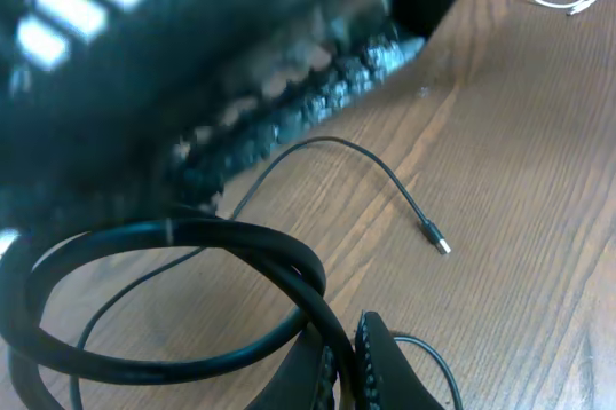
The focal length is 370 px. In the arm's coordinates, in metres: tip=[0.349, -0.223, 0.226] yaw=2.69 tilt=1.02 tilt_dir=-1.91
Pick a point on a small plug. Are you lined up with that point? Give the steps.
Small plug: at (433, 234)
Going straight down, the gripper lands at: (398, 401)
Offset right in the image ≈ 0.041 m
Offset up in the image ≈ 0.139 m
Image right, in the arm's axes = (cos(yaw), sin(yaw)) = (cos(2.69), sin(2.69)) = (-0.900, 0.436)
Image up, in the arm's axes = (-sin(yaw), cos(yaw)) = (-0.436, -0.900)
Move = offset right * image right + offset up * image up = 0.041 * (-0.900, 0.436) + 0.139 * (-0.436, -0.900) = (-0.098, -0.107) m
Goal = tip + move = (0.349, -0.223) + (-0.098, -0.107) = (0.251, -0.330) m
Distance to move = sqrt((-0.098)^2 + (-0.107)^2) = 0.145 m
Lined up (within 0.02 m)? 0.145 >= 0.02, so no
